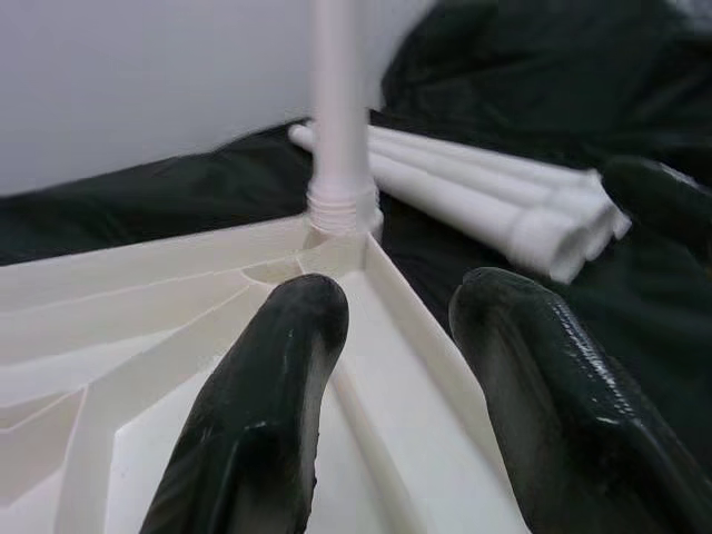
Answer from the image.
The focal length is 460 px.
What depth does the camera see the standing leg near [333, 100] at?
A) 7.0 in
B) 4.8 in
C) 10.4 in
C)

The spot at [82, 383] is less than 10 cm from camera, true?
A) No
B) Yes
A)

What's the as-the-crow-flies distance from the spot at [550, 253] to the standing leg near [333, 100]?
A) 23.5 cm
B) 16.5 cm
B)

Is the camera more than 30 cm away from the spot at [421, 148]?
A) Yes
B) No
A)

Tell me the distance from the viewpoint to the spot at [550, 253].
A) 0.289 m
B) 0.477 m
A)

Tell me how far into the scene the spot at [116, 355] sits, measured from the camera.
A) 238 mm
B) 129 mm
A)

